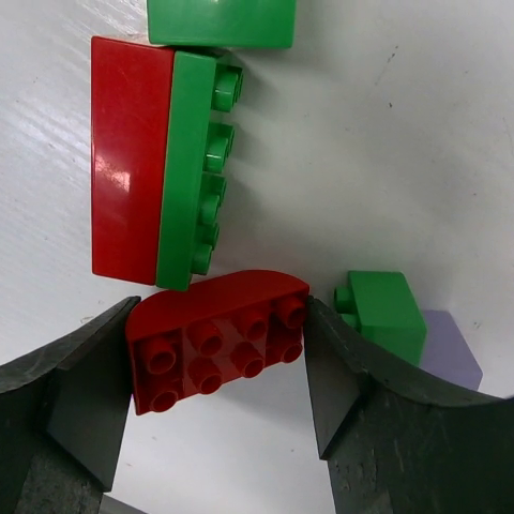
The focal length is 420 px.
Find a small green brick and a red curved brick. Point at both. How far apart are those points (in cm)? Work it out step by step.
Small green brick: at (380, 314), depth ≈ 12.6 cm
Red curved brick: at (217, 342), depth ≈ 12.1 cm
Gap across the image ≈ 4.9 cm
Depth gap = 12.6 - 12.1 = 0.5 cm
Straight-line distance = √(gap across the image² + depth gap²) = √(4.9² + 0.5²) = 4.9 cm
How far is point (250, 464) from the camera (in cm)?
19.9
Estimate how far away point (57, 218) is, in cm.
14.8
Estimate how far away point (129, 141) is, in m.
0.102
